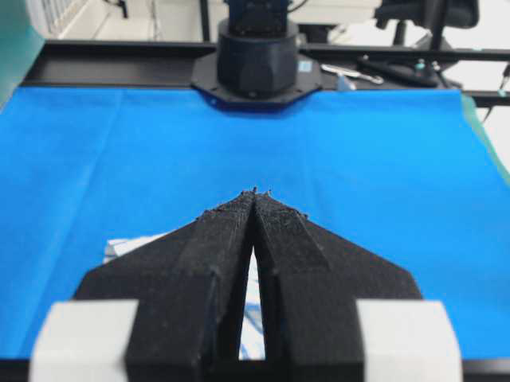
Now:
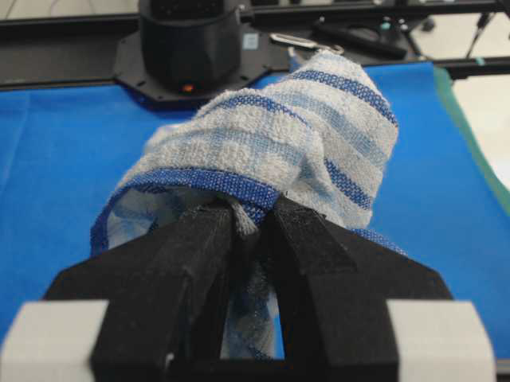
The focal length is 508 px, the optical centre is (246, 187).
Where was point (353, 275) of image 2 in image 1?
on the gripper
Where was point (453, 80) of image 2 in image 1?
[478, 107]
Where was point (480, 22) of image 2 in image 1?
[505, 72]
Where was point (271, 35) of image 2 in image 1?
[322, 65]
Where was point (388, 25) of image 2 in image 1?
[423, 65]
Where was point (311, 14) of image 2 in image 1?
[356, 52]
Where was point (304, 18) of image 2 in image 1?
[351, 55]
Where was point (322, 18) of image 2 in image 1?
[366, 56]
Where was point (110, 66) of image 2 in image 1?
[188, 77]
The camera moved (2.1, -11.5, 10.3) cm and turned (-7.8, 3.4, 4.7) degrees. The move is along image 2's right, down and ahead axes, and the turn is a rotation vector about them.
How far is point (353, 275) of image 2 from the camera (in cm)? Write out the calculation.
In image 1: it moves with the camera, so can't triangulate
Depth by eye ≈ 9.2 cm
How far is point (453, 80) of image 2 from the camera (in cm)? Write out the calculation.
In image 1: (478, 107)
Lens distortion: small
Without the rotation = (478, 107) rotated by (7.8, -3.4, -4.7) degrees = (439, 19)
Parallax in y = 19 - 80 = -61 px
Pixels from centre = 19 - 187 = -168 px
Depth = (focal length * move down - pixels from centre * move ahead) / parallax = (508 * (-11.5) - (-168) * 10.3) / (-61) = (-5842 - (-1730.4)) / (-61) = -4111.6 / (-61) = 67.4 cm
